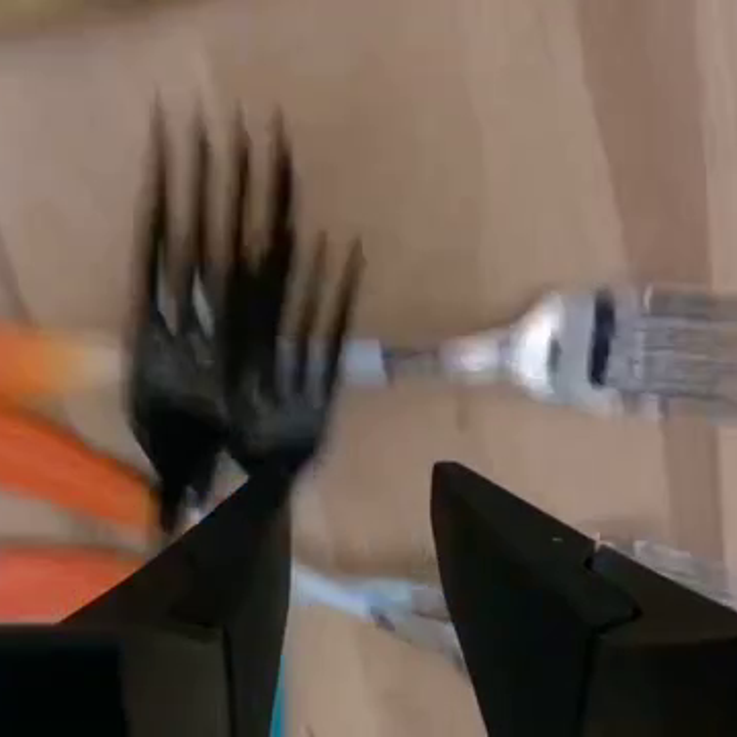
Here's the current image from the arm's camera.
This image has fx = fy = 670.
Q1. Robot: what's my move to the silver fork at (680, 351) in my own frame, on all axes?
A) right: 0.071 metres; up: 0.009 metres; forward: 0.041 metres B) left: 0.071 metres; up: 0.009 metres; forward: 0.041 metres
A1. A)

